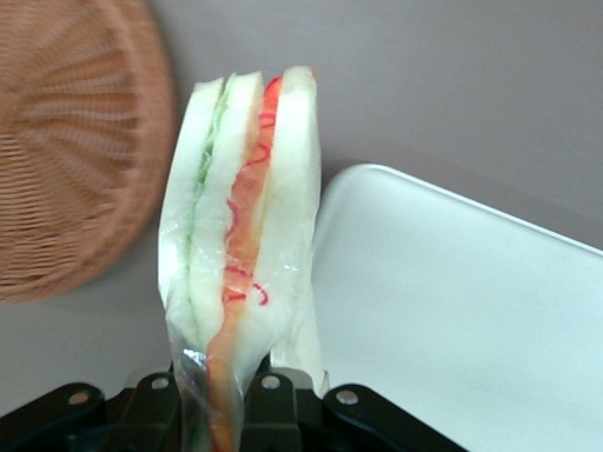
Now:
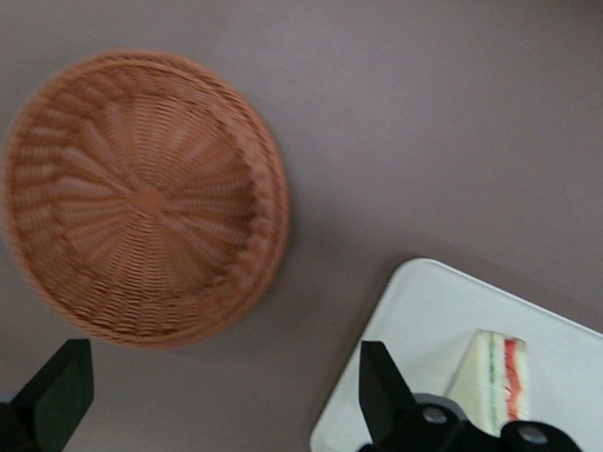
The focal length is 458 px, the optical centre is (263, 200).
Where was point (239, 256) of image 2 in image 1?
[124, 175]
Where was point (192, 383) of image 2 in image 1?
[90, 343]
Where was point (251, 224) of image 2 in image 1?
[135, 131]
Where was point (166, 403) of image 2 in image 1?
[62, 369]
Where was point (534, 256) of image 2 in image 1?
[515, 151]
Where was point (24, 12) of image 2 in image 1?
out of view
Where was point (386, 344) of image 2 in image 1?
[327, 280]
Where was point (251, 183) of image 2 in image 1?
[129, 75]
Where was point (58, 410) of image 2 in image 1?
on the gripper
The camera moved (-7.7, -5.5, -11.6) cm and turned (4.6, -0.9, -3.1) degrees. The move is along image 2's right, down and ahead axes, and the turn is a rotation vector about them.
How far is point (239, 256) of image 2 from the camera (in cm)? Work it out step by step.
Match in image 1: (124, 175)
Lens distortion: small
With the camera's turn undone = (124, 175) rotated by (-4.6, 0.9, 3.1) degrees = (133, 205)
Shift in x = 133 - 239 = -106 px
Pixels from centre = 133 - 263 = -130 px
Depth = (focal length × move right - pixels from centre × move ahead) / shift = (458 × (-7.7) - (-130) × (-11.6)) / (-106) = (-3526.6 - 1508) / (-106) = -5034.6 / (-106) = 47.5 cm
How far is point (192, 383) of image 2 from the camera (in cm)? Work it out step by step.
Match in image 1: (90, 343)
Lens distortion: small
With the camera's turn undone = (90, 343) rotated by (-4.6, 0.9, 3.1) degrees = (85, 374)
Shift in x = 85 - 192 = -107 px
Pixels from centre = 85 - 263 = -178 px
Depth = (focal length × move right - pixels from centre × move ahead) / shift = (458 × (-7.7) - (-178) × (-11.6)) / (-107) = (-3526.6 - 2064.8) / (-107) = -5591.4 / (-107) = 52.3 cm
